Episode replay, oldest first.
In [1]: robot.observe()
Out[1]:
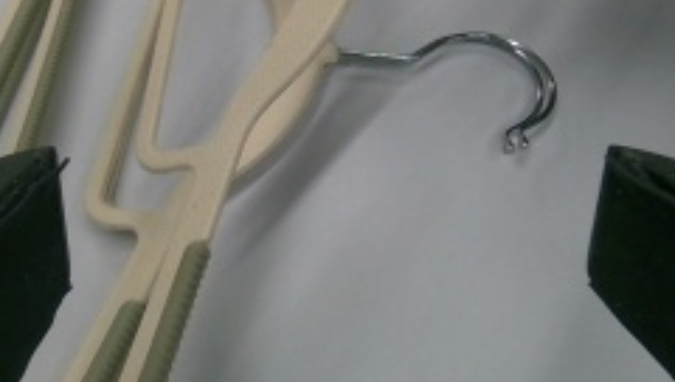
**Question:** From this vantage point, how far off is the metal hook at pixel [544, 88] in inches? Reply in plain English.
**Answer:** In this image, the depth of the metal hook at pixel [544, 88] is roughly 9.0 in.

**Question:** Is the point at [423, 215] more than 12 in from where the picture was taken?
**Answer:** No

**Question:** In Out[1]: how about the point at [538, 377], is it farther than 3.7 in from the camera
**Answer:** Yes

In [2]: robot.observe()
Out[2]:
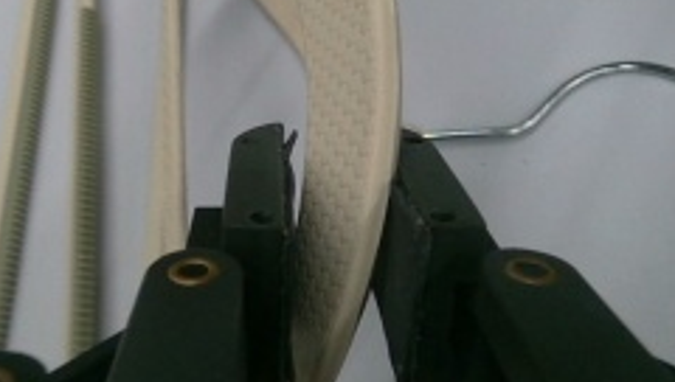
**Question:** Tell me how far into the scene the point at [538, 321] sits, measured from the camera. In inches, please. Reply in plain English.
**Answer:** In camera coordinates, the point at [538, 321] has a depth of 2.6 in.

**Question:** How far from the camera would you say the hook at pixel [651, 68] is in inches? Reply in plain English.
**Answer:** The camera sees the hook at pixel [651, 68] at a depth of 6.4 in.

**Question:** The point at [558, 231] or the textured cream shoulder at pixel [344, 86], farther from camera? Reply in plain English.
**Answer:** Between the point at [558, 231] and the textured cream shoulder at pixel [344, 86], the one lying at greater depth is the point at [558, 231].

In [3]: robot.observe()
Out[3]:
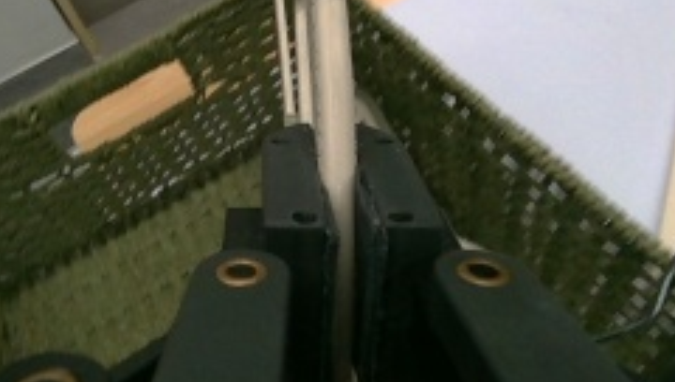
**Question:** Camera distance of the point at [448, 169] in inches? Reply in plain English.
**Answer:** The distance from the camera to the point at [448, 169] comes out to 12.3 in.

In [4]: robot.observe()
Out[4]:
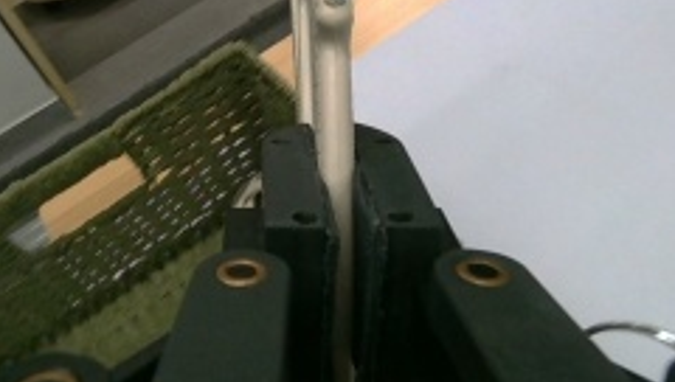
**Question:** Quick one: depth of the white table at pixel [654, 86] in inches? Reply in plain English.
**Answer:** The distance from the camera to the white table at pixel [654, 86] is 17.0 in.

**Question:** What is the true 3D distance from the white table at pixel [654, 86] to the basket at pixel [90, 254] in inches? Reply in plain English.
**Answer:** The direct distance between the white table at pixel [654, 86] and the basket at pixel [90, 254] works out to 15.2 in.

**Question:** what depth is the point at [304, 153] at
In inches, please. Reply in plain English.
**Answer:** Measured from the camera, the point at [304, 153] is 4.1 in away.

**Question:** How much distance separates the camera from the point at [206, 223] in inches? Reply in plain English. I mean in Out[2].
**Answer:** The z-distance from the camera to the point at [206, 223] is 3.5 in.

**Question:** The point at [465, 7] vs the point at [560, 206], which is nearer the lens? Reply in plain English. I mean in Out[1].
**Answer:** Looking at the point at [465, 7] and the point at [560, 206], what sits nearer the lens is the point at [560, 206].

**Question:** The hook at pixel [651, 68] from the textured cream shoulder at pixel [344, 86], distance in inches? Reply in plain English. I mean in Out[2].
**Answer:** The direct distance between the hook at pixel [651, 68] and the textured cream shoulder at pixel [344, 86] works out to 4.3 in.

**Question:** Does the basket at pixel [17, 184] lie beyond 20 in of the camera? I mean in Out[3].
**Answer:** No

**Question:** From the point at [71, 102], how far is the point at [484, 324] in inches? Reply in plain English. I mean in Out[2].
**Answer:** As the crow flies, the point at [71, 102] to the point at [484, 324] is 6.4 in.

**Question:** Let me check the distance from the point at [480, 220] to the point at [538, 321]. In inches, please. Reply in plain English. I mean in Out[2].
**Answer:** Measured point to point, the point at [480, 220] and the point at [538, 321] are 0.7 in apart.

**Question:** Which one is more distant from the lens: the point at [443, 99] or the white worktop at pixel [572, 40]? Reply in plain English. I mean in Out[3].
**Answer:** Between the white worktop at pixel [572, 40] and the point at [443, 99], the one that lies farther from the camera is the white worktop at pixel [572, 40].

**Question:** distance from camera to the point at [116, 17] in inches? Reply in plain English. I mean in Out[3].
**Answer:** Relative to the camera, the point at [116, 17] sits at a depth of 61.0 in.

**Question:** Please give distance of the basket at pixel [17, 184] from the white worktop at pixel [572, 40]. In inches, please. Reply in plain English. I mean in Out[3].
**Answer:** The 3D distance between the basket at pixel [17, 184] and the white worktop at pixel [572, 40] comes to 14.4 in.

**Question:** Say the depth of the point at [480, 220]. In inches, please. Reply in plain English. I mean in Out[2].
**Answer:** The camera sees the point at [480, 220] at a depth of 3.1 in.

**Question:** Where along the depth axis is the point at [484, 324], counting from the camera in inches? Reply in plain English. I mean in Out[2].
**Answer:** The photo places the point at [484, 324] at a depth of 2.8 in.

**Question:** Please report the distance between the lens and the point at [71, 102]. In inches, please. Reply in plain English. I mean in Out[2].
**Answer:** The camera sees the point at [71, 102] at a depth of 7.5 in.

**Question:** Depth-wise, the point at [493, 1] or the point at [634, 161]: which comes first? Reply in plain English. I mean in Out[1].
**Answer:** Looking at the point at [493, 1] and the point at [634, 161], what sits nearer the lens is the point at [634, 161].

